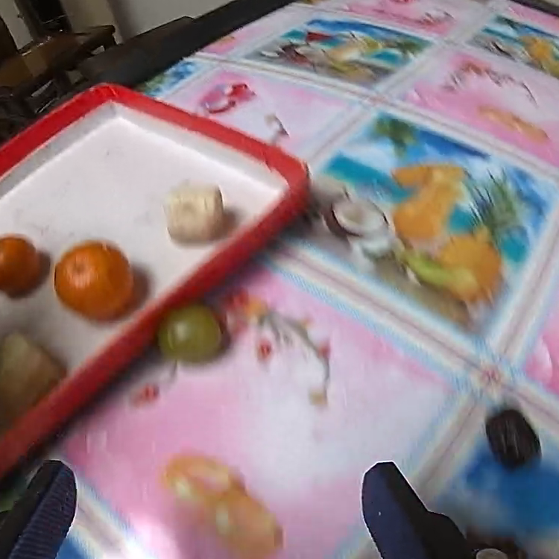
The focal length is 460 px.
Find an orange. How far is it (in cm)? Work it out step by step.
Location: (94, 275)
Edge pixels: (79, 313), (113, 245)
Size in pixels = √((113 − 79)² + (313 − 245)²) = 76 px
Real size ≈ 3.4 cm
Distance = focal length × real size ÷ size in pixels = 460 × 3.4 ÷ 76 = 20.6 cm
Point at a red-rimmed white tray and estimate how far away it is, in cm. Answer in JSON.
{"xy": [94, 171], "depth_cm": 28.4}
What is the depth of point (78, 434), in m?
0.19
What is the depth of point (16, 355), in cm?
18.6
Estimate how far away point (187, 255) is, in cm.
22.7
